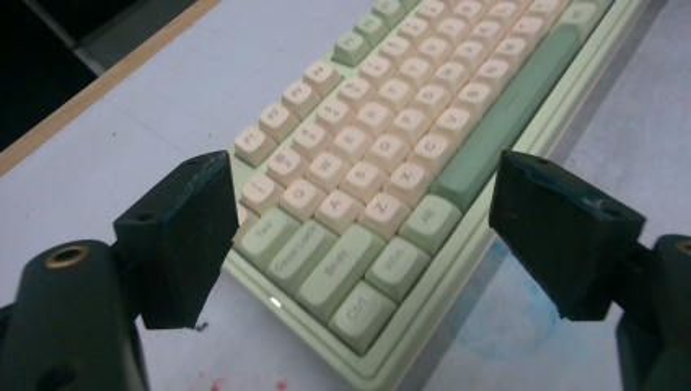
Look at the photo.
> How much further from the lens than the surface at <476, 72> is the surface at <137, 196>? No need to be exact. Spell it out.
six centimetres
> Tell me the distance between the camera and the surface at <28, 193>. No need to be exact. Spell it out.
twenty-nine centimetres
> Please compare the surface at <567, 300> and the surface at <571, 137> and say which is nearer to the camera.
the surface at <567, 300>
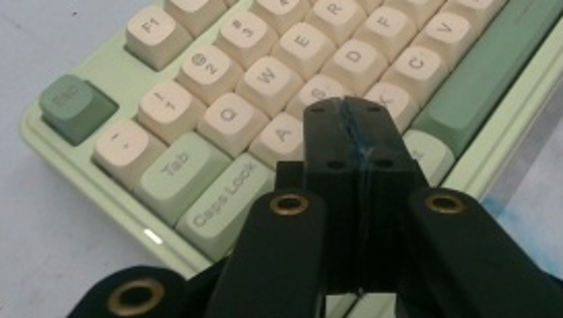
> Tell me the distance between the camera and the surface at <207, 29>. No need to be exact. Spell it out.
seventeen centimetres
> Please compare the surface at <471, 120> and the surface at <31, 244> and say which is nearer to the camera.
the surface at <471, 120>
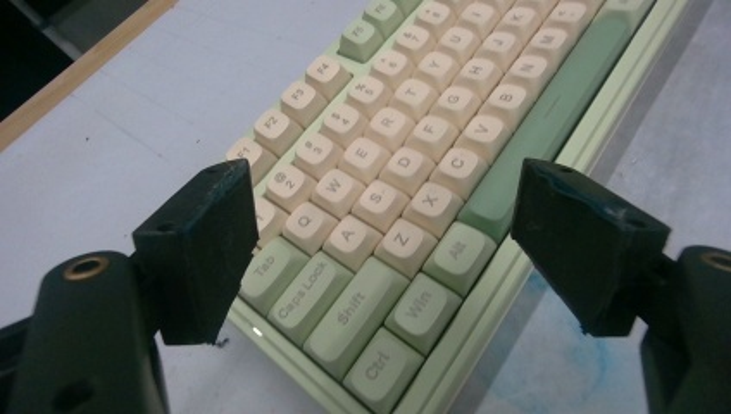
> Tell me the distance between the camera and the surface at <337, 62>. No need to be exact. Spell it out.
eighteen centimetres
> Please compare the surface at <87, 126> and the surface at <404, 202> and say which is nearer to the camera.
the surface at <404, 202>
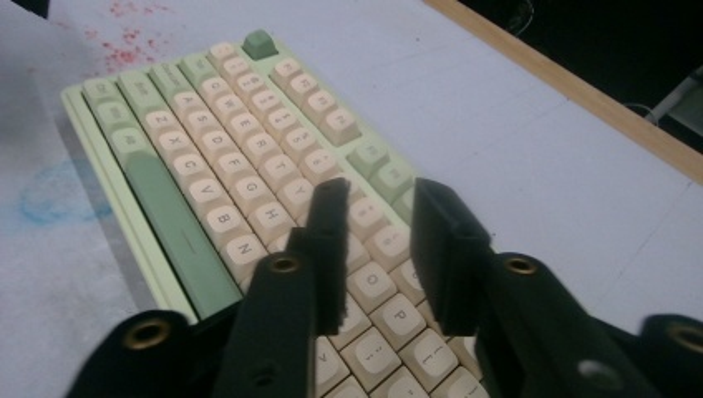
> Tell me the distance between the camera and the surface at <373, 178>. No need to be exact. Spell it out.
nineteen centimetres
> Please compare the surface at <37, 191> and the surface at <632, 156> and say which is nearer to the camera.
the surface at <37, 191>
